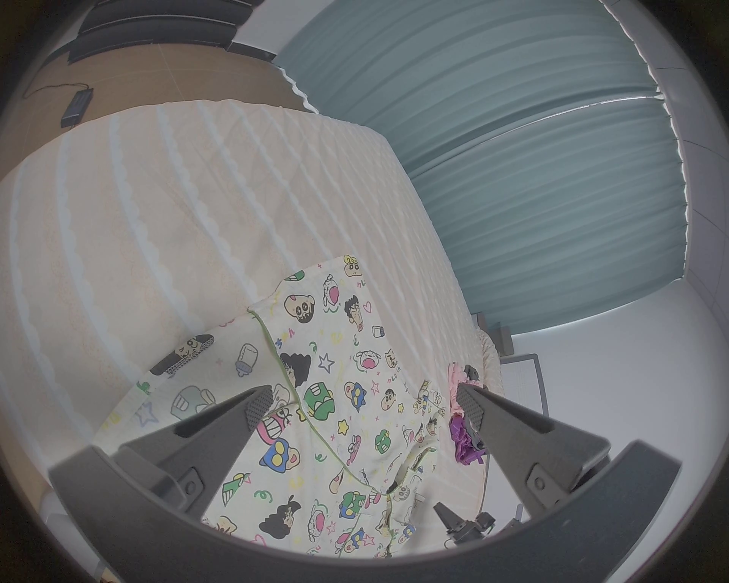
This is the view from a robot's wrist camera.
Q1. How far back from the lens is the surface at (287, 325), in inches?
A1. The depth is 9 in.

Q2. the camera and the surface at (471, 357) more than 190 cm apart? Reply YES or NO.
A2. NO.

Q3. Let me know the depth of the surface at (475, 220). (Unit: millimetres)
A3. Its depth is about 1271 mm.

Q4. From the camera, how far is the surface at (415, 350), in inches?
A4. 20 in or so.

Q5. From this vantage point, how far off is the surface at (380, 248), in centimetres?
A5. Its depth is about 49 cm.

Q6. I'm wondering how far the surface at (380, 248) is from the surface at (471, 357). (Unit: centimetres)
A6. approx 90 cm

